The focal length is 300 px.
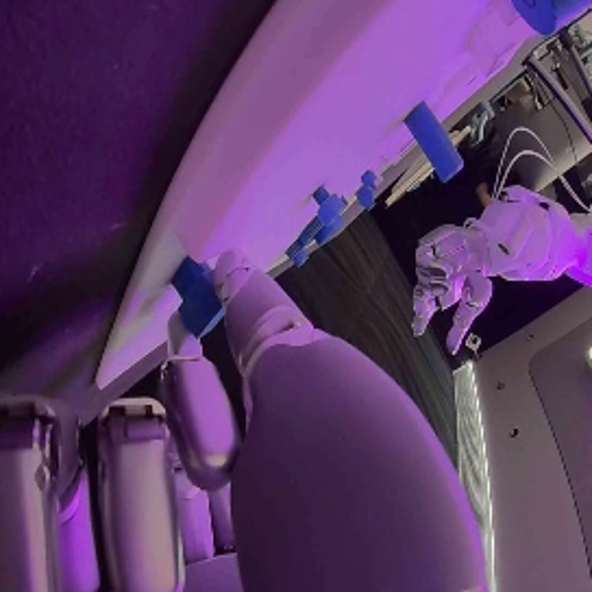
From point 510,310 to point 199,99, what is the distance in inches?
140.74

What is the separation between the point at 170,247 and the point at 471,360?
3.518 metres

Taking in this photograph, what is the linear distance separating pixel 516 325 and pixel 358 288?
2352 millimetres

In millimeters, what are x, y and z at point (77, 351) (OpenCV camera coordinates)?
(-100, 16, 110)

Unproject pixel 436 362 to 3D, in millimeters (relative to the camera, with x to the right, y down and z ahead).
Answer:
(1274, 428, 2481)

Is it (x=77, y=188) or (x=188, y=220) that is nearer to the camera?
(x=77, y=188)

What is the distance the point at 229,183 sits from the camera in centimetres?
8.5

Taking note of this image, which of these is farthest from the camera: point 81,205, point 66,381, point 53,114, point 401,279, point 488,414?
point 401,279

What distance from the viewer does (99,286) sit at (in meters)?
0.092

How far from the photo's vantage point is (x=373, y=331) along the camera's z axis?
5.074 feet

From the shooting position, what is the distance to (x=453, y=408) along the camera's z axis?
2.434 metres

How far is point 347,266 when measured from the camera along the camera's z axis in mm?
1677

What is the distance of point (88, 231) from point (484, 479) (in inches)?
90.98

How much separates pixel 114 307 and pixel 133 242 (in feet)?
0.126

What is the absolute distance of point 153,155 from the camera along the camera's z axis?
7.0cm

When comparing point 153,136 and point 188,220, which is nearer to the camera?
point 153,136

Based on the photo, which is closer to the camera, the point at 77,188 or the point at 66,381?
the point at 77,188

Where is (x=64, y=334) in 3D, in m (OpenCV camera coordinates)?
(-0.088, 0.007, 0.090)

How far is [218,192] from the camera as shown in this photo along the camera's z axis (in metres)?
0.087

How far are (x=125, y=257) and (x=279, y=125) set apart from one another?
65 millimetres

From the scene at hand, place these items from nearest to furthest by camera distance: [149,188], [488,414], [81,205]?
[81,205] → [149,188] → [488,414]

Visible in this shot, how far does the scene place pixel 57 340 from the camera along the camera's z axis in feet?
0.289

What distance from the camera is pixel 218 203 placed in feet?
0.292
